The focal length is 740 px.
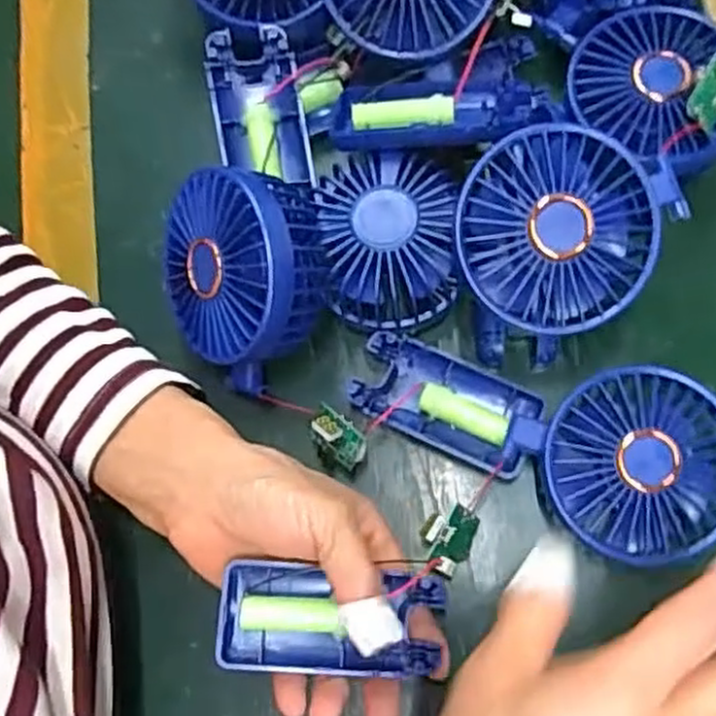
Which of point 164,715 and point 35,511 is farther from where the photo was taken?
point 164,715

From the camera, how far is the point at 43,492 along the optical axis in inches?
11.20

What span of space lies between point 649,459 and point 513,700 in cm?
13.8

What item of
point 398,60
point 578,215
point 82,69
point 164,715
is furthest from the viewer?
point 82,69

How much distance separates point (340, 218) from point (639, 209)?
135 millimetres

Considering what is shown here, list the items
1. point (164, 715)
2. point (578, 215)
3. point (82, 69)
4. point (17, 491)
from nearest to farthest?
1. point (17, 491)
2. point (578, 215)
3. point (164, 715)
4. point (82, 69)

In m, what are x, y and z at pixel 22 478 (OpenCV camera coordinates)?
(-0.122, 0.045, 0.279)

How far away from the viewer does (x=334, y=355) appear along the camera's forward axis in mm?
385

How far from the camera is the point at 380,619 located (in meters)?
0.278

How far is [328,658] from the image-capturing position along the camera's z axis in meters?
0.303

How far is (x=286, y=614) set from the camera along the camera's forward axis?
0.305m

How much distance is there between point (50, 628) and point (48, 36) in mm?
362

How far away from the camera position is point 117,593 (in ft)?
1.213

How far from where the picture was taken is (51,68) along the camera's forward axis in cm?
47.1

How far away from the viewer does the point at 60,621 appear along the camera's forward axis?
0.269m

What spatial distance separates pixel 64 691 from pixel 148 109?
0.316m

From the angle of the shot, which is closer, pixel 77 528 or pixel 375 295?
pixel 77 528

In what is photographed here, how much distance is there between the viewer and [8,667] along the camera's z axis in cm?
24.3

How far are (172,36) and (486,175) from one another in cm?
24.0

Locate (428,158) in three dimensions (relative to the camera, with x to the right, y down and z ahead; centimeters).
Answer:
(3.5, -9.5, 37.1)

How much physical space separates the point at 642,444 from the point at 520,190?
121 millimetres

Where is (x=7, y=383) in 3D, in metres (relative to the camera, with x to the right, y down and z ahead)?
(-0.147, 0.012, 0.327)

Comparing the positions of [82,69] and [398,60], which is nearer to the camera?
[398,60]
